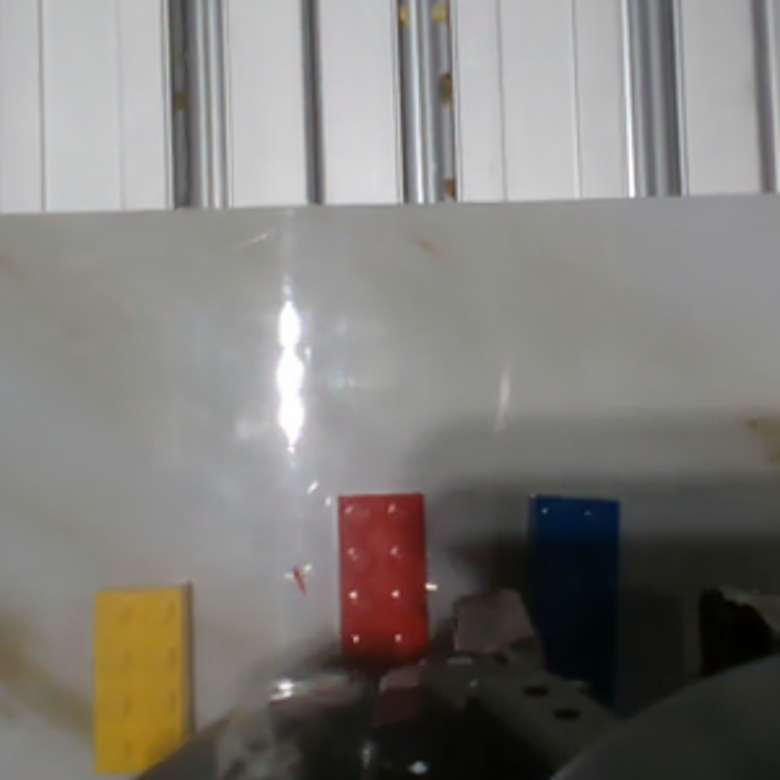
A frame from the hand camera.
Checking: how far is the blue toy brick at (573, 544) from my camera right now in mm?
219

